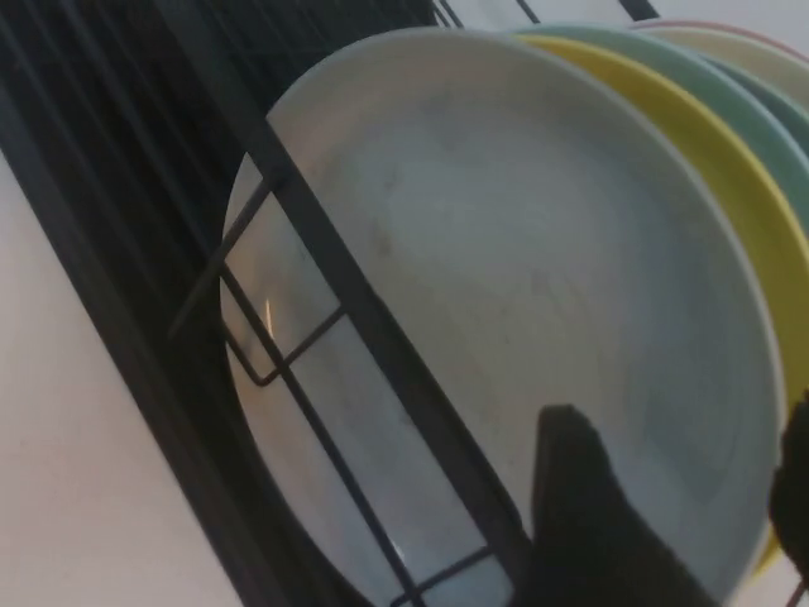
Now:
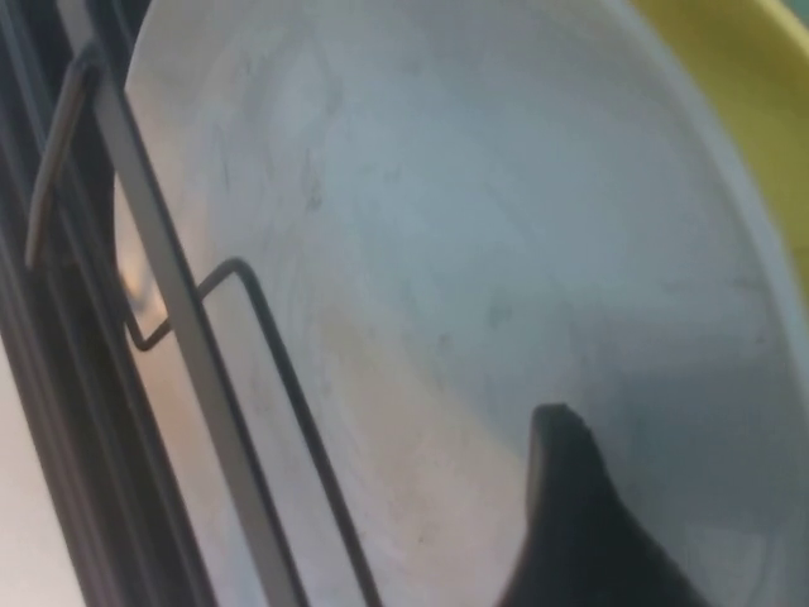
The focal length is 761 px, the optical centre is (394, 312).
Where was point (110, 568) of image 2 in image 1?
[253, 560]
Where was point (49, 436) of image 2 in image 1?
[185, 469]
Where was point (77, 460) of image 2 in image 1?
[212, 482]
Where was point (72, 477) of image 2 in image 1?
[210, 496]
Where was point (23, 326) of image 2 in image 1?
[153, 386]
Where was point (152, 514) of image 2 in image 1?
[279, 511]
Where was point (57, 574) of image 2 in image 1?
[204, 580]
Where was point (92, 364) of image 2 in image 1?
[212, 406]
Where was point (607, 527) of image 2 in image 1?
on the gripper
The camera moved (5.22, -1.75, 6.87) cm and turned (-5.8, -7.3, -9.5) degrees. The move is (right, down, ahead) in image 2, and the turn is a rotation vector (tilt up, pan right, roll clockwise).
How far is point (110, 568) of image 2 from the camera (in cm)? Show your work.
Match in image 1: (253, 560)
Lens distortion: small
Corrected for the turn = (253, 560) rotated by (5.8, 7.3, 9.5) degrees = (323, 456)
Shift in x = 323 − 110 = 213 px
Pixels from centre = 323 − 394 = -71 px
Depth = (focal length × move right − pixels from centre × move ahead) ÷ shift = (761 × 5.22 − (-71) × 6.87) ÷ 213 = (3972.42 − (-487.77)) ÷ 213 = 4460.19 ÷ 213 = 20.9 cm
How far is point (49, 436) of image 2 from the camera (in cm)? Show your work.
Match in image 1: (185, 469)
Lens distortion: small
Corrected for the turn = (185, 469) rotated by (5.8, 7.3, 9.5) degrees = (272, 360)
Shift in x = 272 − 49 = 223 px
Pixels from centre = 272 − 394 = -122 px
Depth = (focal length × move right − pixels from centre × move ahead) ÷ shift = (761 × 5.22 − (-122) × 6.87) ÷ 223 = (3972.42 − (-838.14)) ÷ 223 = 4810.56 ÷ 223 = 21.6 cm
